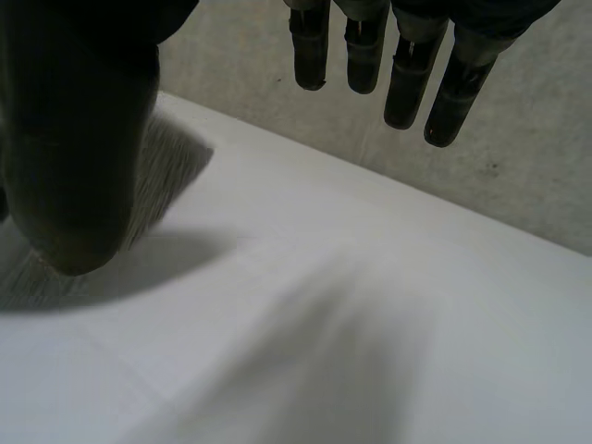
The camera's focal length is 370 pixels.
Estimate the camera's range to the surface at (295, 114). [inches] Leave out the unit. 28.2
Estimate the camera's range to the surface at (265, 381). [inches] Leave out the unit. 10.1
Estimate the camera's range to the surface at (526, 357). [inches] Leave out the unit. 12.2
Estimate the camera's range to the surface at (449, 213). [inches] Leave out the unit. 22.1
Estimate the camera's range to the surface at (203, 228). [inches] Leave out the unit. 15.8
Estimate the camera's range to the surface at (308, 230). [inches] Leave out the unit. 17.5
